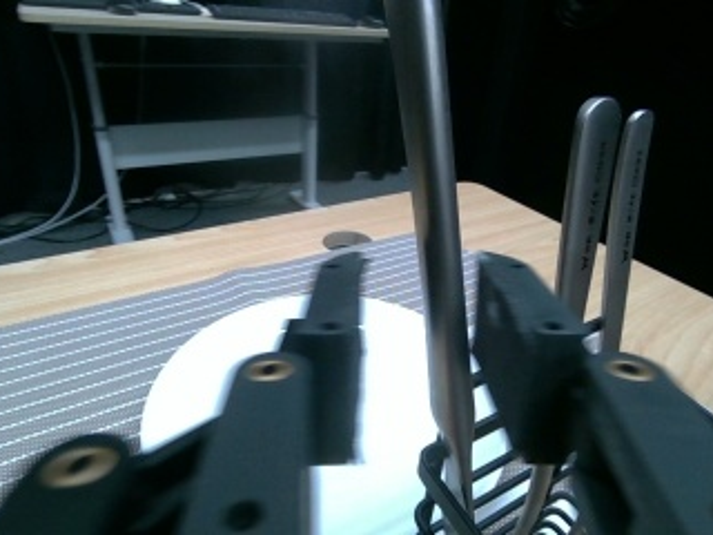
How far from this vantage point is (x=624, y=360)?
0.233ft

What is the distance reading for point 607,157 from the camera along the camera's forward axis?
107mm

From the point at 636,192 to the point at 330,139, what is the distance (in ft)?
7.371

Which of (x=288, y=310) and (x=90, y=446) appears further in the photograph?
(x=288, y=310)

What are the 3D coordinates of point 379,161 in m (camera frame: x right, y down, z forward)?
(0.122, -0.538, 2.460)

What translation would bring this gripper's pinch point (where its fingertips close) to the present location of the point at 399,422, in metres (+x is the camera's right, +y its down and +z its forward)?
(0.012, 0.083, 0.169)

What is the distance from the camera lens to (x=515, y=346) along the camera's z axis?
3.16 inches

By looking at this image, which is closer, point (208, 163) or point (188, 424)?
point (188, 424)

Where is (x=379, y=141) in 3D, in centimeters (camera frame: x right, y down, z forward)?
(11.9, -62.8, 241.3)

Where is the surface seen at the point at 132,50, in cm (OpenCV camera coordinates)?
(-75.6, -73.6, 165.6)

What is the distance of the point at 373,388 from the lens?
30.4 centimetres

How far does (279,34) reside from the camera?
136.3cm

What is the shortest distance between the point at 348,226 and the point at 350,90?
6.124ft

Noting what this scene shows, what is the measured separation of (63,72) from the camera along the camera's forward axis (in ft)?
5.263

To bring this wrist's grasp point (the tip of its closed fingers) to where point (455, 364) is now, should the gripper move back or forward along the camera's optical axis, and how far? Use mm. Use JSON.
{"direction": "back", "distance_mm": 28}

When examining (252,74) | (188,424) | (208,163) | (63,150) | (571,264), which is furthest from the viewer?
(208,163)

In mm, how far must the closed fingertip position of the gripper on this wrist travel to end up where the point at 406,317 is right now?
241

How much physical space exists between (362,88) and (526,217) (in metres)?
1.848

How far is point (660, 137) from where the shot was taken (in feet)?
3.729

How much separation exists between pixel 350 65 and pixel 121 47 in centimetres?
93.9

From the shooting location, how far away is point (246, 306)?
1.238 ft

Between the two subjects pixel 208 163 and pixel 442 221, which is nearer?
pixel 442 221

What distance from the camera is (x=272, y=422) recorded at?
6.1 centimetres

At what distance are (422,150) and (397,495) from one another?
0.692 ft

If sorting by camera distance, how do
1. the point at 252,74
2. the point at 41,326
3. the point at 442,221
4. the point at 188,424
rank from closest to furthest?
the point at 442,221 → the point at 188,424 → the point at 41,326 → the point at 252,74

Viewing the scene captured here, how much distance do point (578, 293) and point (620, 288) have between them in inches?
1.62

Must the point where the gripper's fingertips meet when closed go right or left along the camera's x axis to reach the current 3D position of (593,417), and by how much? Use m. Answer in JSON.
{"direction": "right", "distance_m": 0.019}
